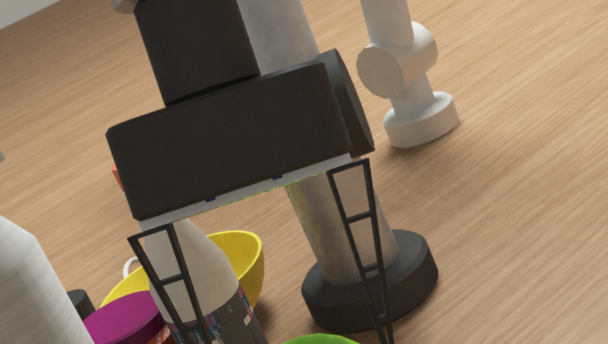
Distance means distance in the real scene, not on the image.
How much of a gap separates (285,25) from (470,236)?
267 mm

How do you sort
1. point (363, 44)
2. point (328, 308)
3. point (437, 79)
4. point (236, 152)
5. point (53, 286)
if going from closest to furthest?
point (236, 152) → point (53, 286) → point (328, 308) → point (437, 79) → point (363, 44)

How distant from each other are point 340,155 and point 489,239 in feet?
1.359

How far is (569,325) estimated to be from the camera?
2.315 feet

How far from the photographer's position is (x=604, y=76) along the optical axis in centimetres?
111.9

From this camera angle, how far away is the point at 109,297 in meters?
0.938

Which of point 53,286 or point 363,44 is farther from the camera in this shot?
point 363,44

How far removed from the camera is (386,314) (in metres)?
0.497

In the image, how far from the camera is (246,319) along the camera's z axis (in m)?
0.703

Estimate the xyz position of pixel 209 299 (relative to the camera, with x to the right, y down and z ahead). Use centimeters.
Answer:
(-6.5, 8.8, 68.2)

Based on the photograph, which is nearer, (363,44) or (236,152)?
(236,152)

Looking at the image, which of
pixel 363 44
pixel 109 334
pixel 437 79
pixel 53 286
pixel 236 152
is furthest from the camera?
pixel 363 44

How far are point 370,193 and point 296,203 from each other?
1.051 feet

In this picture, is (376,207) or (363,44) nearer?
(376,207)

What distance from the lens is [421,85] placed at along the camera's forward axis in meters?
1.145

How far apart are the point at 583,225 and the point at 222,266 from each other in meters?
0.324

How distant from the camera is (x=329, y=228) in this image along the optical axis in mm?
803

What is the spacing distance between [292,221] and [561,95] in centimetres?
33.8

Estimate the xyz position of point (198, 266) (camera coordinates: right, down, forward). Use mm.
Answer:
(-73, 65, 679)

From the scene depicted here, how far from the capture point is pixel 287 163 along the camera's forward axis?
0.468 meters

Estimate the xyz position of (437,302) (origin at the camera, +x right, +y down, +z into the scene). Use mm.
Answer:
(110, 108, 809)

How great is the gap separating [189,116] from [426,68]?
2.368 ft

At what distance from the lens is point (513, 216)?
2.939 feet
